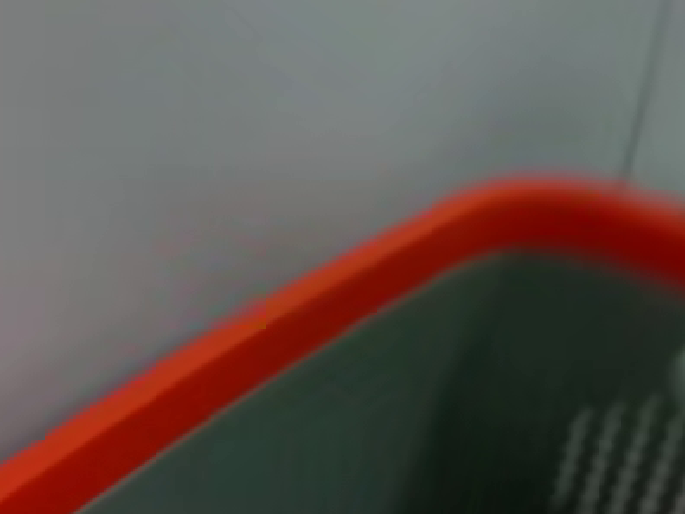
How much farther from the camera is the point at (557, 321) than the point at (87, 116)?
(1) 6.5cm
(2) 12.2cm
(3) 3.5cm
(2)
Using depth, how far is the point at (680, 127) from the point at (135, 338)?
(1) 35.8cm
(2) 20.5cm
(1)
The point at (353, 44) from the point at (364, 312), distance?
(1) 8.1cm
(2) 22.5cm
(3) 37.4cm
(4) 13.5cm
(1)
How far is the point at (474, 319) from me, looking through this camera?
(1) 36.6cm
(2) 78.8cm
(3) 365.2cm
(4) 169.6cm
(1)
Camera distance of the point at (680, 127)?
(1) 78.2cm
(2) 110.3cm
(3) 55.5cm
(3)
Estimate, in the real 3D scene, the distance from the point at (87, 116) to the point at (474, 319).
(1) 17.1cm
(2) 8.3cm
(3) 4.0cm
(1)
